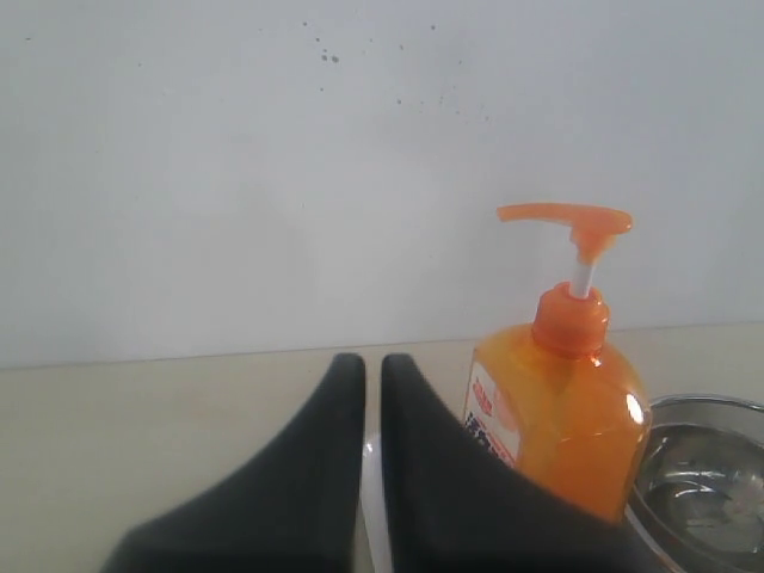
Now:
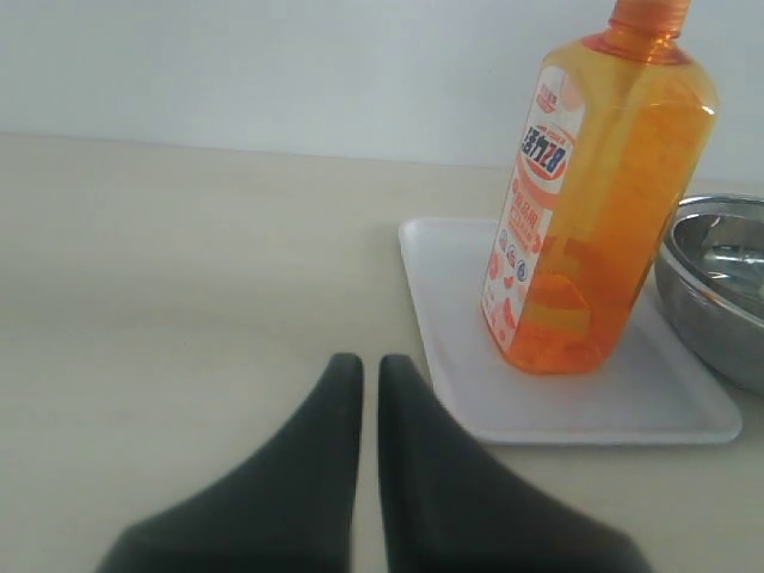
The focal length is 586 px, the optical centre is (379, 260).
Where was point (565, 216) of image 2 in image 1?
hidden
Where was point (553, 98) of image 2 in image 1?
[488, 403]
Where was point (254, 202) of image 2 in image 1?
[201, 432]
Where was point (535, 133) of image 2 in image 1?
[475, 422]
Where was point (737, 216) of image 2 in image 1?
[688, 424]
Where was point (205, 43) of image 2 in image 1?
[142, 265]
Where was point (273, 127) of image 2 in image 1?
[219, 330]
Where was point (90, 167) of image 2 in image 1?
[24, 407]
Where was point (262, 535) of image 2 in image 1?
on the gripper
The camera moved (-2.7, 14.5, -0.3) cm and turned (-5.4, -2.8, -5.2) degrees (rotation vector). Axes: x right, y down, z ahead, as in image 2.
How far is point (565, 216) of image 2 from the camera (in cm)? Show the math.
In image 1: hidden, so can't triangulate
Depth: about 33.8 cm
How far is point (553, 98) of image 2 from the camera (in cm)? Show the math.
In image 1: (488, 403)
Lens distortion: small
Corrected for the turn = (488, 403) rotated by (5.4, 2.8, 5.2) degrees = (505, 357)
Disparity in y = 357 - 98 = 259 px
Pixels from centre = 357 - 260 = 97 px
Depth = (focal length * move down - pixels from centre * move ahead) / disparity = (586 * 14.5 - 97 * (-0.3)) / 259 = (8497 - (-29.1)) / 259 = 8526.1 / 259 = 32.9 cm
